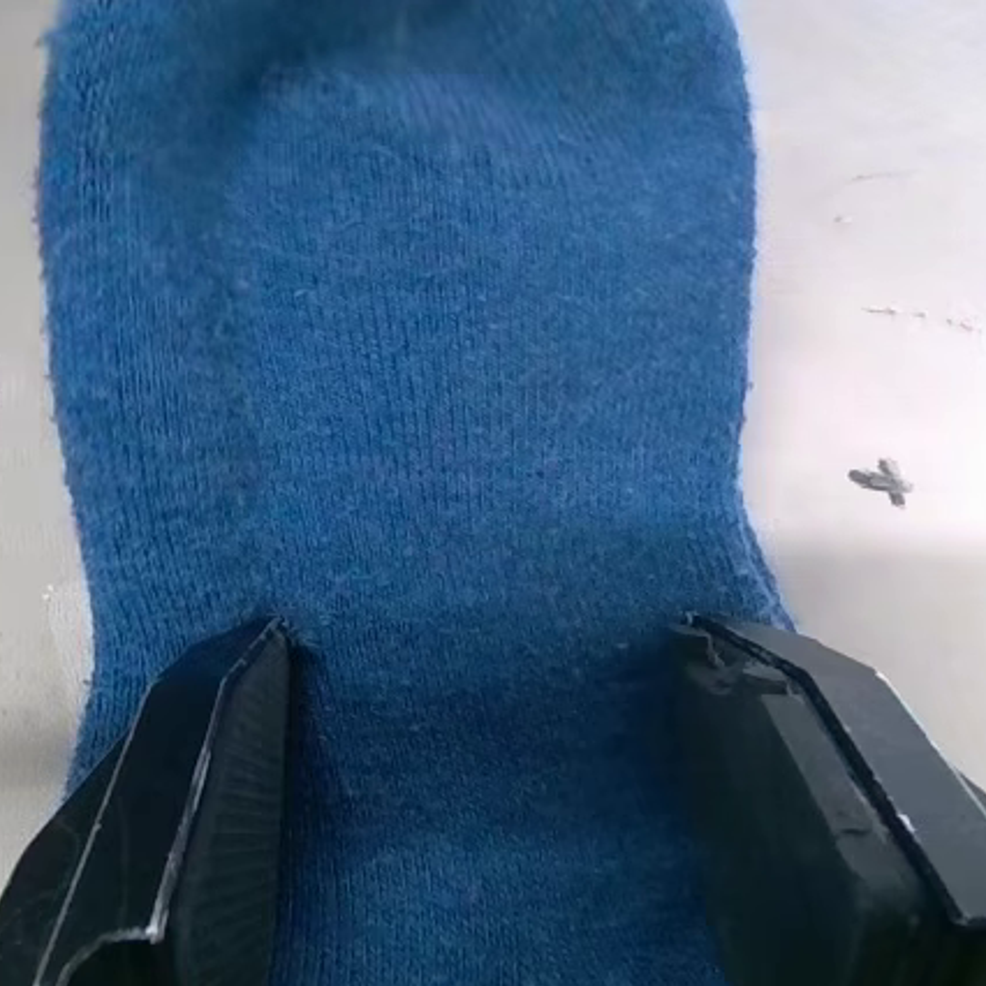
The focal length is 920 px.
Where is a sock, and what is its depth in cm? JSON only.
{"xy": [396, 265], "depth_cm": 10.3}
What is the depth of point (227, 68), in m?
0.102
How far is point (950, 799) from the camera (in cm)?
6.4
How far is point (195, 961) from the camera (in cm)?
6.3
